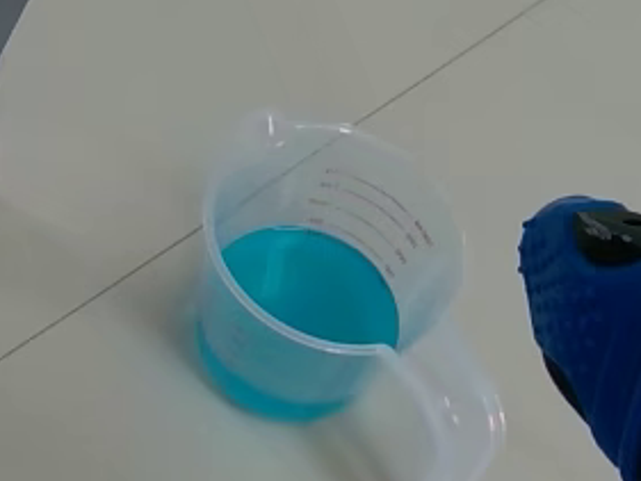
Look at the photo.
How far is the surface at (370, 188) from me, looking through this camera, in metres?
around 0.34 metres
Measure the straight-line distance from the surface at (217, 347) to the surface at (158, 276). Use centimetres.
around 6 centimetres
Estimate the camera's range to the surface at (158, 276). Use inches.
around 15 inches
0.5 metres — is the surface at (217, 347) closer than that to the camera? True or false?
true
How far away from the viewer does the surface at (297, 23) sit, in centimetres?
around 49 centimetres
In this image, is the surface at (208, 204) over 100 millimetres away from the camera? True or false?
true
